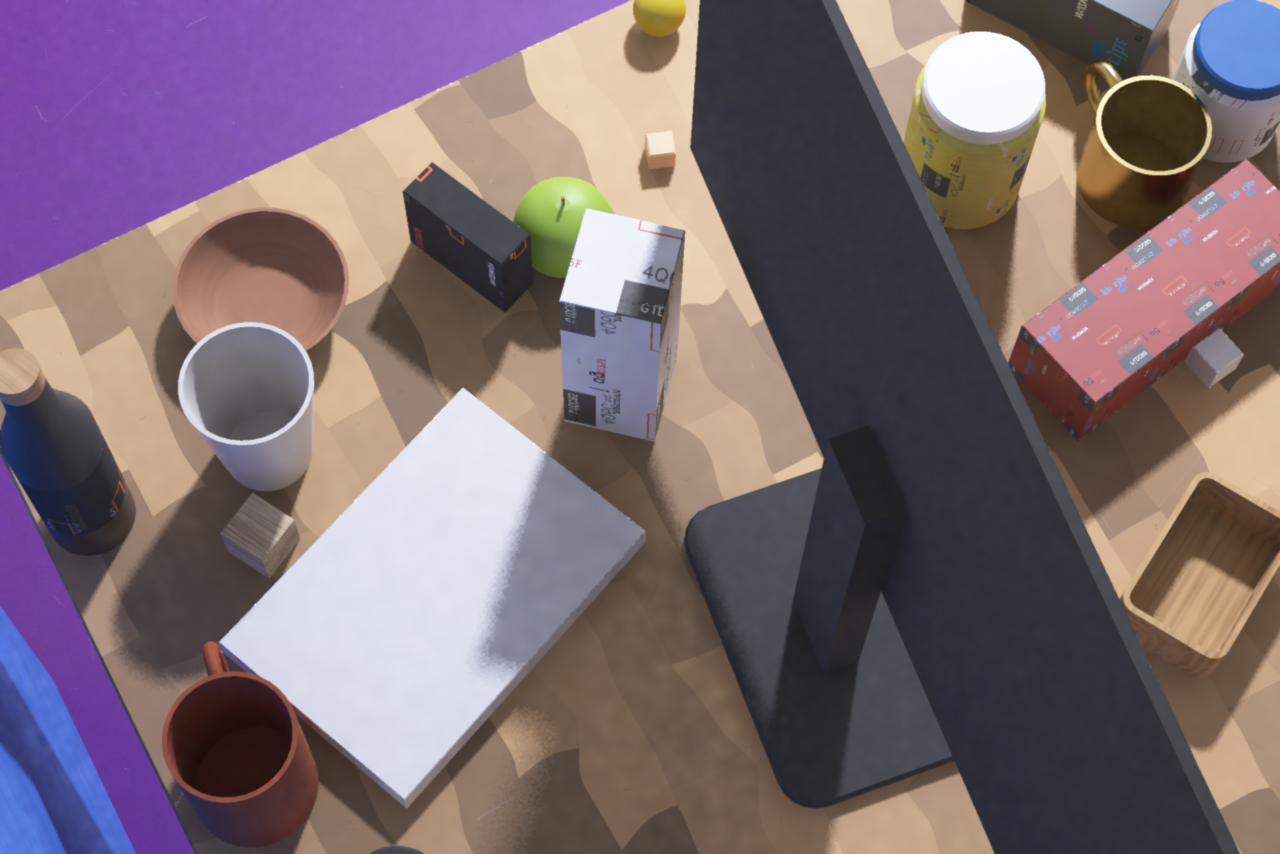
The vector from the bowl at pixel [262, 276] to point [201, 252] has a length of 0.05m.
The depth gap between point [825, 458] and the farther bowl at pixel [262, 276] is 0.32m.
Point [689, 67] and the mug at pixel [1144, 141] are 0.34m apart.
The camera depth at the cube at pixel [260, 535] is 1.56m.
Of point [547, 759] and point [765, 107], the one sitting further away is point [547, 759].
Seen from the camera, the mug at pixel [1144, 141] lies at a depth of 1.72m.
